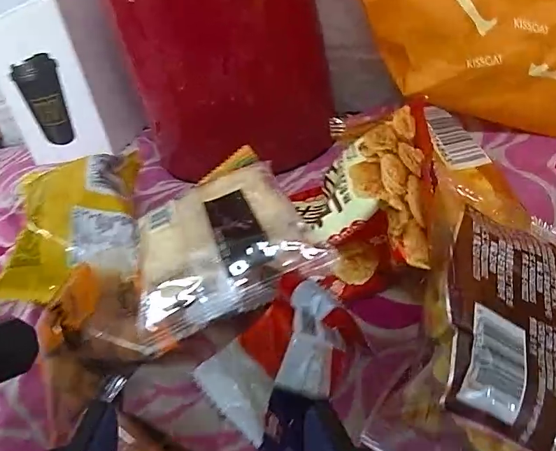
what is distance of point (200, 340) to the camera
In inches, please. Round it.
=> 7 in
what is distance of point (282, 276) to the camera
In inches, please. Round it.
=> 5 in
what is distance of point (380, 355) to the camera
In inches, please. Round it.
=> 6 in
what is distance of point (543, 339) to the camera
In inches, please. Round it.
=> 4 in
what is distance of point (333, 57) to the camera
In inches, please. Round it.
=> 13 in
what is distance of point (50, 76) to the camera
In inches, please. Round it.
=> 11 in
